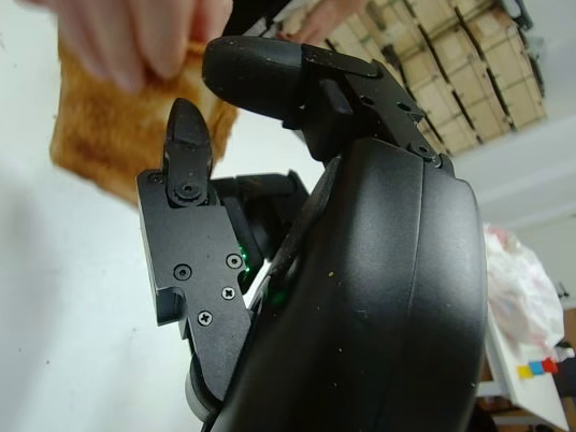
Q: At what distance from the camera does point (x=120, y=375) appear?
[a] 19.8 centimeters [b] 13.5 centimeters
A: a
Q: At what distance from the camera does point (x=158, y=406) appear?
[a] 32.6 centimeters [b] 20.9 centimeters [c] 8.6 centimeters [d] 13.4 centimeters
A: b
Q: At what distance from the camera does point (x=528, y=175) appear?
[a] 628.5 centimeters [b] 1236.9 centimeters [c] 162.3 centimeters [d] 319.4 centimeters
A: d
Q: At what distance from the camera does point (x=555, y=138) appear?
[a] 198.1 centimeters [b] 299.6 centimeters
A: b
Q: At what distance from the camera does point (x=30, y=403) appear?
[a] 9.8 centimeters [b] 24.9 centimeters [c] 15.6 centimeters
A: c
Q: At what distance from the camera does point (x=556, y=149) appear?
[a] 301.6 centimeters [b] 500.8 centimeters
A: a
